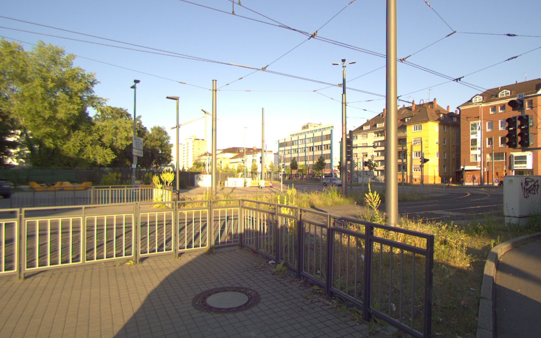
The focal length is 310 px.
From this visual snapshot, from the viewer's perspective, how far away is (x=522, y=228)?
7748mm

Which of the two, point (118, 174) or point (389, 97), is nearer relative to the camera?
point (389, 97)

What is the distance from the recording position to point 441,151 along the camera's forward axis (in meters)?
76.6

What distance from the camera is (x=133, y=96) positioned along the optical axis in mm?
25672

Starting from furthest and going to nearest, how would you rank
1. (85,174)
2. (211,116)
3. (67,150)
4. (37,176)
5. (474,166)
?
(474,166) → (67,150) → (85,174) → (37,176) → (211,116)

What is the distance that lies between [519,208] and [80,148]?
60.5 metres

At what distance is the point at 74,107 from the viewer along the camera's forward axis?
156ft

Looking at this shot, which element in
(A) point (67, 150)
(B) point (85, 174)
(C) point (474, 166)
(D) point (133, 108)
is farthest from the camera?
(C) point (474, 166)

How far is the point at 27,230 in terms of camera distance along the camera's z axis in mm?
8218

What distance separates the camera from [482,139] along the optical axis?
6447cm

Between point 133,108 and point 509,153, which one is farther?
point 509,153

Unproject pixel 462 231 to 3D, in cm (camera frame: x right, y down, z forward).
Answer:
(486, 152, 765)

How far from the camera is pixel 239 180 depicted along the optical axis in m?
50.6

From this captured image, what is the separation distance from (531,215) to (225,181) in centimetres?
4394

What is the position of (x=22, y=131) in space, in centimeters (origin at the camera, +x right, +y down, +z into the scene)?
(-4360, -637, 5604)

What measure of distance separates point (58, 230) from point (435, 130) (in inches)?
3242

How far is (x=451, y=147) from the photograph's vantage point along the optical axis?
78315 millimetres

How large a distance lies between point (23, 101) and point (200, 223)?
5625cm

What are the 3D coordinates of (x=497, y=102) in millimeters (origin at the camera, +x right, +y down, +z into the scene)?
(46718, -13200, 62078)

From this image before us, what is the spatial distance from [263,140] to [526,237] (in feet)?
120

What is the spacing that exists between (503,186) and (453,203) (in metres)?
8.14

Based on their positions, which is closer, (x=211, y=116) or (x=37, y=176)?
(x=211, y=116)

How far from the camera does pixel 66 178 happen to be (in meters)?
39.8
